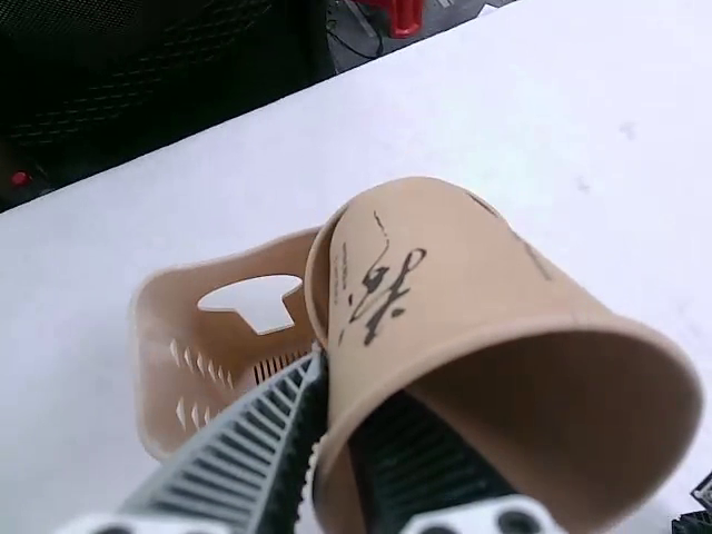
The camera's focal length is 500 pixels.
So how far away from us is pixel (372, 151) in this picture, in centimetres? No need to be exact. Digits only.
41
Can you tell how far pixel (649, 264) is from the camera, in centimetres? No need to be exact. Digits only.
36
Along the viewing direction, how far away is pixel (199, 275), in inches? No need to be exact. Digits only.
8
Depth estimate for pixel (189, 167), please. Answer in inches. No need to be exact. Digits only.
16
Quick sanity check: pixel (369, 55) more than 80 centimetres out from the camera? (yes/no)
yes
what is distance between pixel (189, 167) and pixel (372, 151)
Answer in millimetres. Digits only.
149
